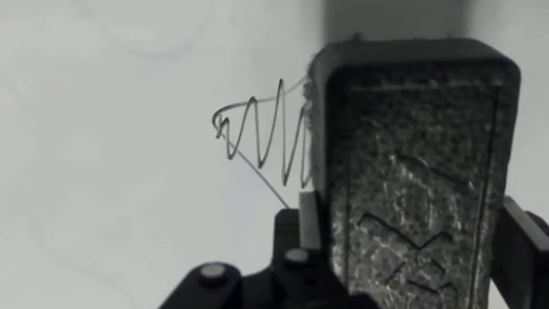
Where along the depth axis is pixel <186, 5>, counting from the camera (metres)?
0.23m
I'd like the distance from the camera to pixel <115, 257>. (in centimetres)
25cm
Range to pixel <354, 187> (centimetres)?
15cm
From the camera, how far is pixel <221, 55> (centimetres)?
23cm
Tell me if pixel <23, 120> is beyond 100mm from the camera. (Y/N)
Y
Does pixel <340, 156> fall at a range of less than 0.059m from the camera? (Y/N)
N
